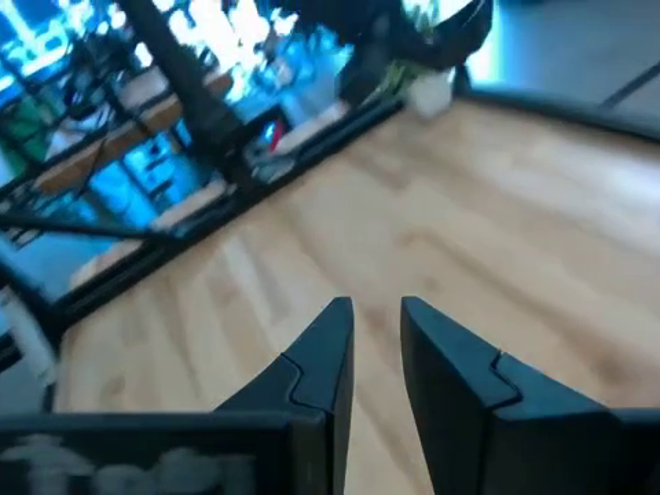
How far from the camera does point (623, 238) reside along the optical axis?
1.292 feet

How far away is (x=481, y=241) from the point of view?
1.534 ft

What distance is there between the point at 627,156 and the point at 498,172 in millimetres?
136

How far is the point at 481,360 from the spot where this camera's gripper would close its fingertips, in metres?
0.04

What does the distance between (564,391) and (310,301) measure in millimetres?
454

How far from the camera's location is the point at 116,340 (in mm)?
626

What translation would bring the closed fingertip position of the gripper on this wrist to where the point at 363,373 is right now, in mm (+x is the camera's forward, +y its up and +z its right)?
(301, -97, 17)

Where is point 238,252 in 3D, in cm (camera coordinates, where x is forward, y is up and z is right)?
(65.9, -0.7, -13.3)

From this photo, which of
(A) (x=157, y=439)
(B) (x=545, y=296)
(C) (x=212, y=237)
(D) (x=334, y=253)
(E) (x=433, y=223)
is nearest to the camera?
(A) (x=157, y=439)

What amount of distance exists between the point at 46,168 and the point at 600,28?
114.54 inches

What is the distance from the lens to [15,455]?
0.112 ft

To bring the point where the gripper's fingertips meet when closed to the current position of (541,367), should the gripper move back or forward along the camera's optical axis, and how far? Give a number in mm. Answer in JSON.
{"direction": "forward", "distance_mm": 233}

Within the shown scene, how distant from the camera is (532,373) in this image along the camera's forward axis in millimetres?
69

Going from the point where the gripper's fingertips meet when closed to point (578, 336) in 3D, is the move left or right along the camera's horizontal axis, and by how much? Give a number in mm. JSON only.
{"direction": "right", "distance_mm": 182}

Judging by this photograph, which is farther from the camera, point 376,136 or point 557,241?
point 376,136

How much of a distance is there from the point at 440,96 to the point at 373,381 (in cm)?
48.1

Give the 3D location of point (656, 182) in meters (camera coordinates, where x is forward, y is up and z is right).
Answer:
(0.424, 0.064, 0.320)

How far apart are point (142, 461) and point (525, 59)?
3077 mm

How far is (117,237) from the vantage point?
0.68 m

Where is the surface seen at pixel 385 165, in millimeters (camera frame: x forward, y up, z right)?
(667, 122, 84)

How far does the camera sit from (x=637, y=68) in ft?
6.83

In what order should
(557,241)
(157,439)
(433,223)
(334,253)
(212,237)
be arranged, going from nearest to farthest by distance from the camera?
1. (157,439)
2. (557,241)
3. (433,223)
4. (334,253)
5. (212,237)

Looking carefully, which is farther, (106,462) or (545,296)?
(545,296)

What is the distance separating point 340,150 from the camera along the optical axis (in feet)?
2.51

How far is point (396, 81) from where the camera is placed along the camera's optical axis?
0.66m

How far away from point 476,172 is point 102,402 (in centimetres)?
53.4

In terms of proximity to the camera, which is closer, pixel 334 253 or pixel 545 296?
pixel 545 296
